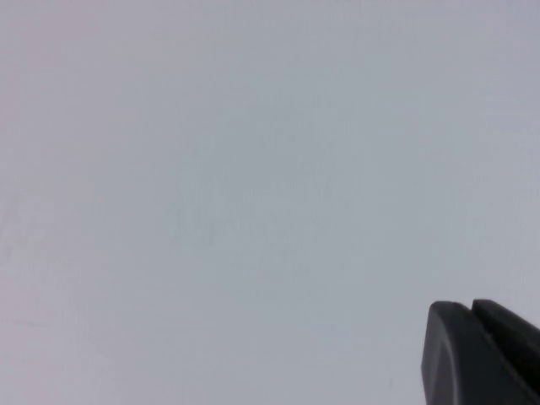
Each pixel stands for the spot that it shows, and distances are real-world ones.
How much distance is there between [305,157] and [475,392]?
0.962ft

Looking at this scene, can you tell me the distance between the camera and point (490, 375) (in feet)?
0.27

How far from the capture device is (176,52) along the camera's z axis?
0.37 meters

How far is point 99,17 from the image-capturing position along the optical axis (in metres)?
0.37

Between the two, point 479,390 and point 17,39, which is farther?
point 17,39

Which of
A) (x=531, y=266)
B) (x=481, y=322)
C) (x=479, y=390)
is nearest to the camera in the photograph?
(x=479, y=390)

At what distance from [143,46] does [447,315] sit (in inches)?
12.92

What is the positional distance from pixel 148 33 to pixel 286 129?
12.2cm

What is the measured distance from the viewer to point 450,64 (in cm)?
36.7

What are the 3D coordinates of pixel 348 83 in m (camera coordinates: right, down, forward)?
(0.058, -0.090, 0.366)

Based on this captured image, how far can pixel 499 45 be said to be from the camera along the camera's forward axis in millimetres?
368

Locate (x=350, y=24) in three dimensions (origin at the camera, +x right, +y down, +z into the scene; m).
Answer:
(0.060, -0.134, 0.370)

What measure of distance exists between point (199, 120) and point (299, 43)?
91 millimetres

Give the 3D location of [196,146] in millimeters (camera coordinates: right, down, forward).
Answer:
(-51, -46, 365)

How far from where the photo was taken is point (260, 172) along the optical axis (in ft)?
1.19

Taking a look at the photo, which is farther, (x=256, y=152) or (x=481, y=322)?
(x=256, y=152)

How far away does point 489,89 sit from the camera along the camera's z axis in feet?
1.20

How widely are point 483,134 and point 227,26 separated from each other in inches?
7.81

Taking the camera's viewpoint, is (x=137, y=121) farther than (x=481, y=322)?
Yes

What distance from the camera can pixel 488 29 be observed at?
369 millimetres

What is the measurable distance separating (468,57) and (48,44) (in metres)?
0.30

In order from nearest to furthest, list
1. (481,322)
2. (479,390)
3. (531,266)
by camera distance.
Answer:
(479,390) → (481,322) → (531,266)

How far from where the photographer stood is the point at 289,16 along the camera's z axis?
1.219 feet
